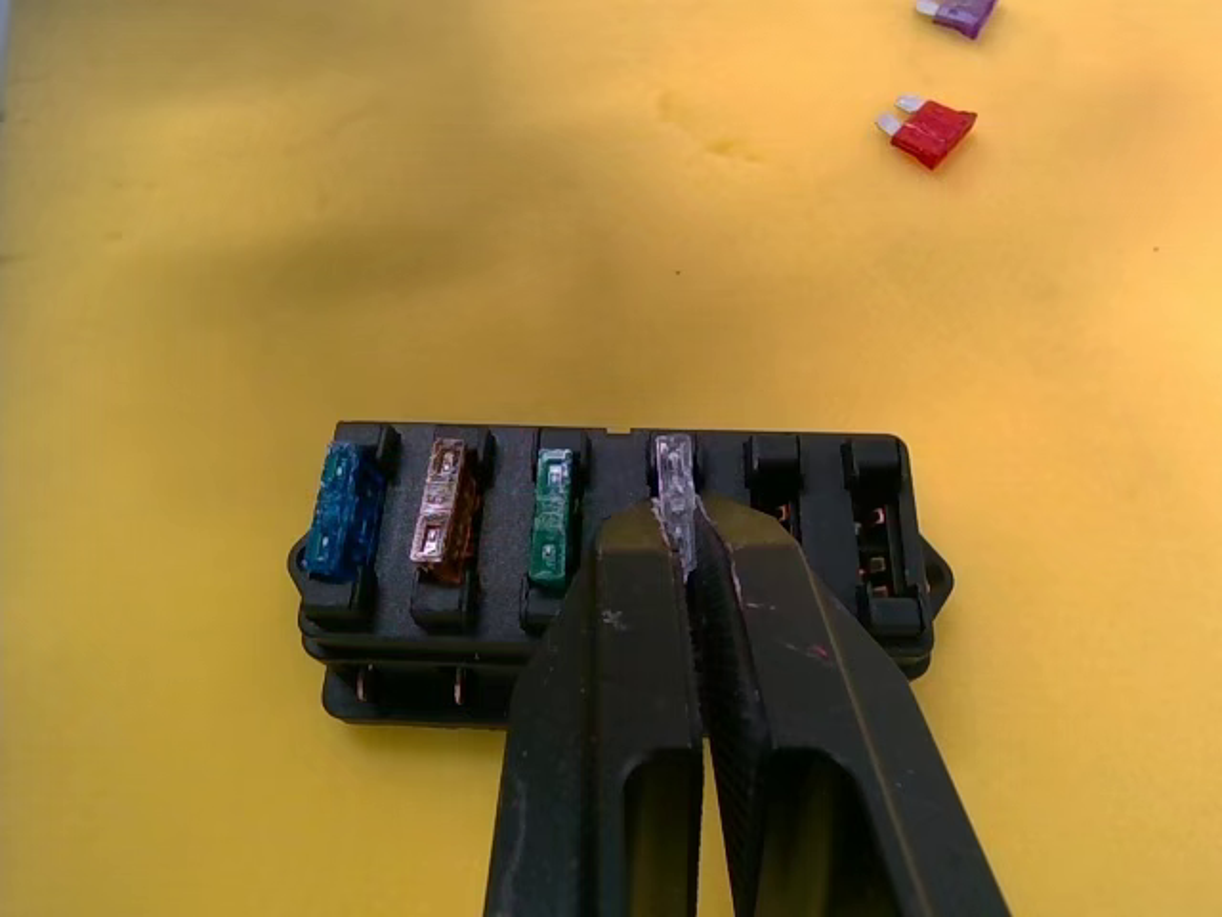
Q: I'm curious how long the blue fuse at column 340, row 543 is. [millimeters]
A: Estimated 21mm.
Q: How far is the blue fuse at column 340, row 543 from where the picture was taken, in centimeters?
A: About 11.3cm.
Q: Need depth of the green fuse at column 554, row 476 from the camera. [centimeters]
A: About 11.7cm from the camera.
